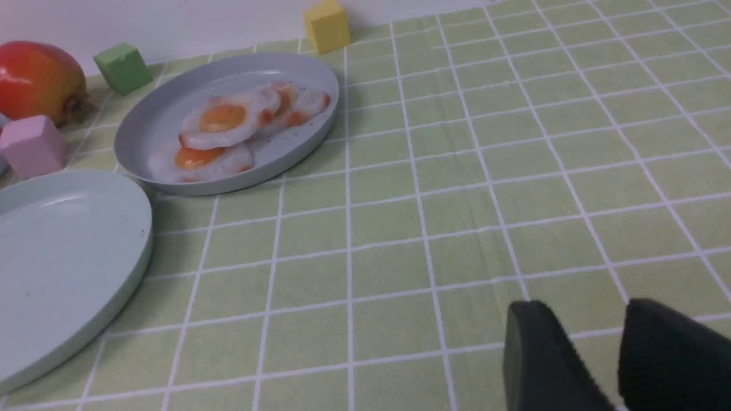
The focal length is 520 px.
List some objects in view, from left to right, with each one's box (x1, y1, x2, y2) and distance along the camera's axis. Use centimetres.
pink block: [0, 115, 65, 179]; 41.8 cm
white plate: [0, 171, 152, 395]; 36.0 cm
red yellow fruit: [0, 41, 93, 127]; 44.3 cm
green block: [94, 43, 152, 95]; 50.6 cm
gray plate: [114, 53, 339, 196]; 46.2 cm
fried egg: [148, 140, 254, 183]; 40.6 cm
fried egg: [179, 84, 282, 150]; 41.3 cm
fried egg: [259, 82, 330, 135]; 43.4 cm
yellow block: [304, 0, 351, 54]; 49.7 cm

